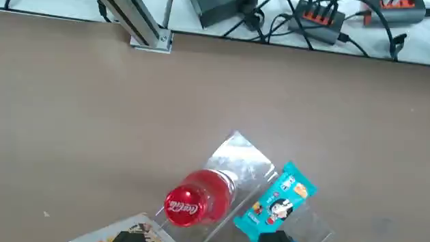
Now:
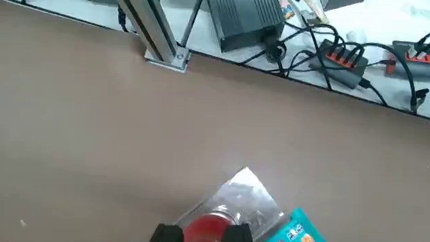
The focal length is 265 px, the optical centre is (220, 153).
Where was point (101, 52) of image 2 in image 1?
[89, 46]
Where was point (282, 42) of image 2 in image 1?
[259, 9]
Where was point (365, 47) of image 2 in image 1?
[339, 1]
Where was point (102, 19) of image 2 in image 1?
[84, 13]
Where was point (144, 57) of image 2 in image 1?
[130, 44]
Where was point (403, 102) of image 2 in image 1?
[382, 50]
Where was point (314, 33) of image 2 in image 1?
out of view
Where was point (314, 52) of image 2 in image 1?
[291, 14]
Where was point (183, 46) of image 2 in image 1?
[165, 28]
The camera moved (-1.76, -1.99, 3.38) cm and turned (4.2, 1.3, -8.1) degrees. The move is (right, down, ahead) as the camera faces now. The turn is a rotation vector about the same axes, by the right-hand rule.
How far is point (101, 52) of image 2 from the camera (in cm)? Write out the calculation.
Match in image 1: (89, 46)
Lens distortion: small
Without the rotation = (89, 46) rotated by (-4.2, -1.3, 8.1) degrees = (100, 50)
Disparity in y = 50 - 52 = -2 px, too small to triangulate
Depth ≈ 53.3 cm
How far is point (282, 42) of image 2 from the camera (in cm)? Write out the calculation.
Match in image 1: (259, 9)
Lens distortion: small
Without the rotation = (259, 9) rotated by (-4.2, -1.3, 8.1) degrees = (269, 40)
Disparity in x = 269 - 282 = -13 px
Pixels from centre = 269 - 220 = 49 px
Depth = (focal length × move right - pixels from centre × move ahead) / disparity = (265 × (-1.76) - 49 × 3.38) / (-13) = (-466.4 - 165.62) / (-13) = -632.02 / (-13) = 48.6 cm
